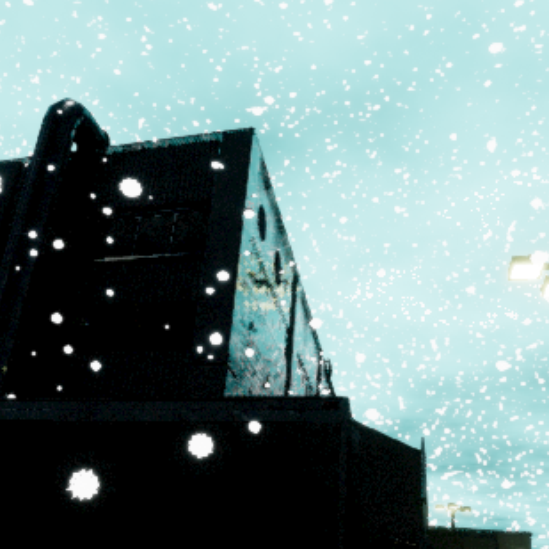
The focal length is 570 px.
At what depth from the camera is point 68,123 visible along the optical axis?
690 inches

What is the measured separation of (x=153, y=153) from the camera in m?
18.4

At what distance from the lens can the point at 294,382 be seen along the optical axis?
73.7 ft

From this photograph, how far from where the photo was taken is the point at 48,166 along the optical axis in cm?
1525

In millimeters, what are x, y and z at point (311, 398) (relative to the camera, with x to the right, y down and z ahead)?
(298, 1086, 4740)

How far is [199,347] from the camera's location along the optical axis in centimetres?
1413

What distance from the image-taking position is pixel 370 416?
781cm

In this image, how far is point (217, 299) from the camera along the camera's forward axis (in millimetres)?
14823

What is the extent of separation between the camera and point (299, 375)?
1011 inches

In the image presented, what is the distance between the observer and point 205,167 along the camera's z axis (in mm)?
17637
